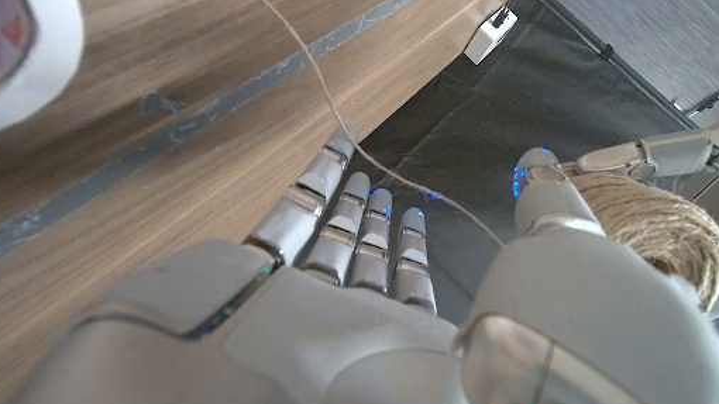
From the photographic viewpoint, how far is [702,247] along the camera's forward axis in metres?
0.120

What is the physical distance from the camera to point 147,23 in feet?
0.499

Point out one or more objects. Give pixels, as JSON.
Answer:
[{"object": "thin strand", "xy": [323, 85]}]

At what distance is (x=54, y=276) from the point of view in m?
0.214

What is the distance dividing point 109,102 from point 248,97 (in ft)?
0.298

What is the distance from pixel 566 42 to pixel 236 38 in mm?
953

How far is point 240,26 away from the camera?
19.2 centimetres

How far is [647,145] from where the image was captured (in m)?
0.162

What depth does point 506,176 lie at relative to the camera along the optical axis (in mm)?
614

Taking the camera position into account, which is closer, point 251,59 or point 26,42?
point 26,42

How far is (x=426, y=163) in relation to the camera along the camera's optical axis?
23.10 inches

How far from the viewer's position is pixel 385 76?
445mm

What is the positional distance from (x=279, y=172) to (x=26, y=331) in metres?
0.227

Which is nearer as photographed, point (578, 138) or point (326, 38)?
point (326, 38)

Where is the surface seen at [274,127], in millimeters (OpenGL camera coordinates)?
(-76, 63, -300)

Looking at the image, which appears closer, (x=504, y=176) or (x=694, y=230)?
(x=694, y=230)

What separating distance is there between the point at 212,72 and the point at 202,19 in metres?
0.033

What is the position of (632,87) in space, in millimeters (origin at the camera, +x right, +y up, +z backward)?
(760, 294, -811)
